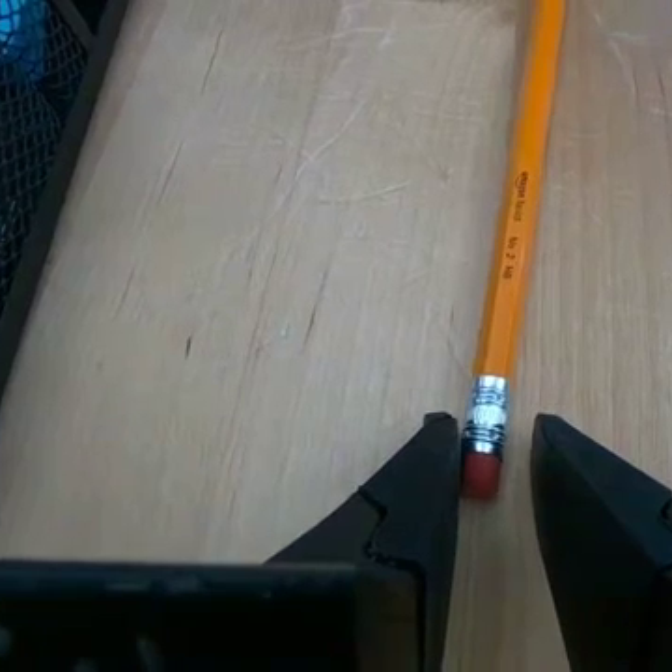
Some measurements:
Looking at this frame, how far are the fingertips from the orange pencil? Tell me briefly. -> The orange pencil lies roughly 0.6 in from the fingertips.
